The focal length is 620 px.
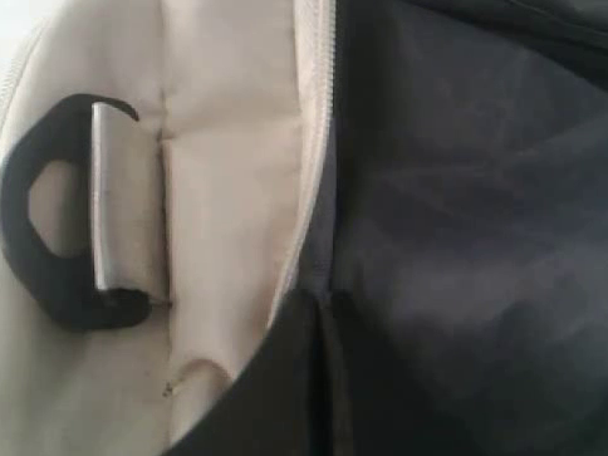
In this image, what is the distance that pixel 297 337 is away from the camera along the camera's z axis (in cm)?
9.7

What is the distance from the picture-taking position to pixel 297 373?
0.088 meters

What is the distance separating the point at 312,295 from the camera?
0.372 feet

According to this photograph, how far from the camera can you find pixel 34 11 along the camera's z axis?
1.593 feet

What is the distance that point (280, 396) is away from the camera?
8.2cm

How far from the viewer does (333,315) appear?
0.104 meters

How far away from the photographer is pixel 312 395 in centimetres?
8.6

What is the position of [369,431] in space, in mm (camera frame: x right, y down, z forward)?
(8, 23, 74)

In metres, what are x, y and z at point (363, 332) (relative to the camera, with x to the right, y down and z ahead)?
(0.009, 0.016, 0.099)

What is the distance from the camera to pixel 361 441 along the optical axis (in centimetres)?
7.2

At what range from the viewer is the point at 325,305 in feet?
0.356

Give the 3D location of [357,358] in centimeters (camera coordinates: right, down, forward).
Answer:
(0.8, 1.9, 9.1)
